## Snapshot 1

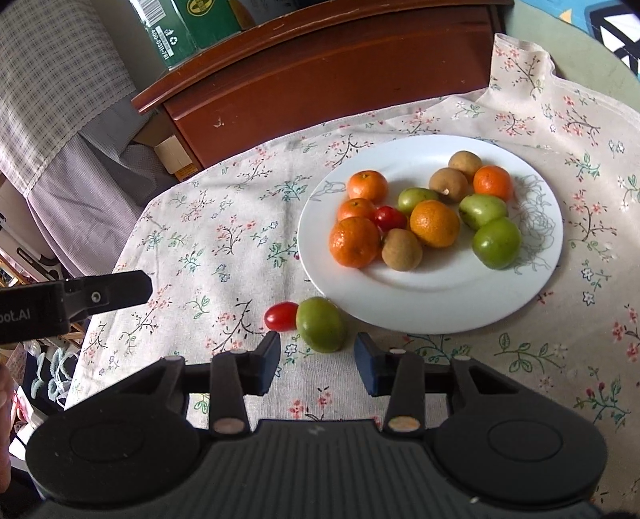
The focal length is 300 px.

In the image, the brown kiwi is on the right.
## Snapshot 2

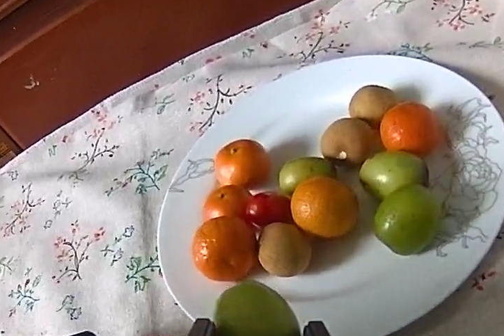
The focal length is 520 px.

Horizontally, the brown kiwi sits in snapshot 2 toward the right.
